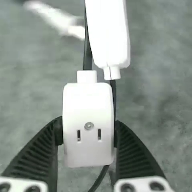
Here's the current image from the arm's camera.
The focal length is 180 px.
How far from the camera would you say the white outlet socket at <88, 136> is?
The distance from the camera to the white outlet socket at <88, 136> is 11.4 cm.
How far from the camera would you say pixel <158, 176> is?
The distance from the camera to pixel <158, 176> is 8.1 cm.
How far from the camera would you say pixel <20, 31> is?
The distance from the camera to pixel <20, 31> is 15.7 cm.
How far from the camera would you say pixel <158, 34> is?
The distance from the camera to pixel <158, 34> is 16.2 cm.
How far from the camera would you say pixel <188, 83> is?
The distance from the camera to pixel <188, 83> is 16.9 cm.
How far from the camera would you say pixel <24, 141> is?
The distance from the camera to pixel <24, 141> is 16.9 cm.
